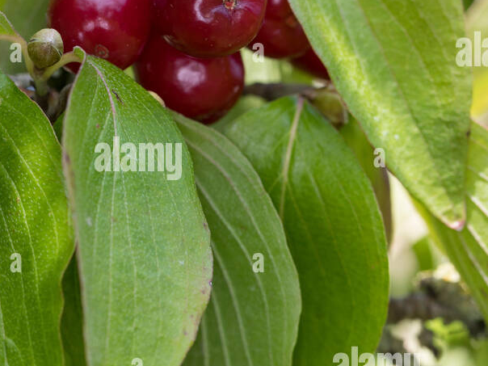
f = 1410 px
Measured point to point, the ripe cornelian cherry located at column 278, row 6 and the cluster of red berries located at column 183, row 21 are 1.0 inches apart.
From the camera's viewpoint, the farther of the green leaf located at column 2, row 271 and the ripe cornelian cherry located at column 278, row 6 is the ripe cornelian cherry.
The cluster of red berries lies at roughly 7.2 inches from the camera.
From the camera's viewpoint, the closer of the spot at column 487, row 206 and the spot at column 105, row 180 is the spot at column 105, row 180.
